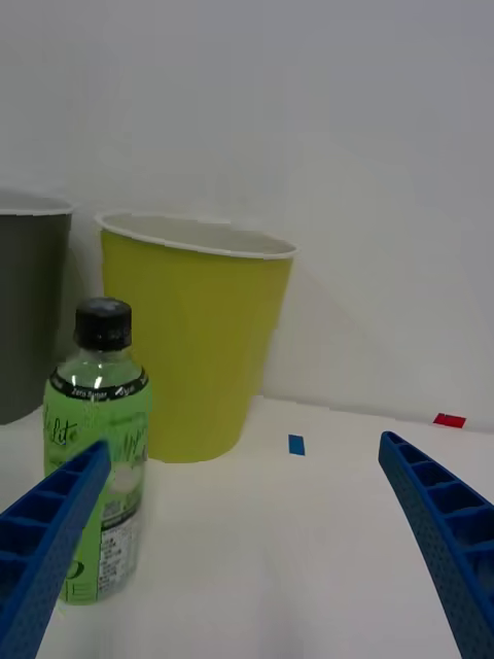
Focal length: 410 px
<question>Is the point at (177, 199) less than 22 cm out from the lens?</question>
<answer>No</answer>
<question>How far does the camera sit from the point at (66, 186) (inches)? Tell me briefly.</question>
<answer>The point at (66, 186) is at a depth of 18.8 in.</answer>
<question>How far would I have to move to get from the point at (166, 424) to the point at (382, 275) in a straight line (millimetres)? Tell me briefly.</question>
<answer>Taking depth into account, the point at (166, 424) and the point at (382, 275) are 324 mm apart.</answer>
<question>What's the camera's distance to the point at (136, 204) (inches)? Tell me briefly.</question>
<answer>The estimated depth of the point at (136, 204) from the camera is 19.1 in.</answer>
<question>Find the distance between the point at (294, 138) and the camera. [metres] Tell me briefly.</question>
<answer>The estimated depth of the point at (294, 138) from the camera is 0.455 m.</answer>
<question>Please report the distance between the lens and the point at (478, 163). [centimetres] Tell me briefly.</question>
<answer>From where the picture was taken, the point at (478, 163) is about 46.5 cm away.</answer>
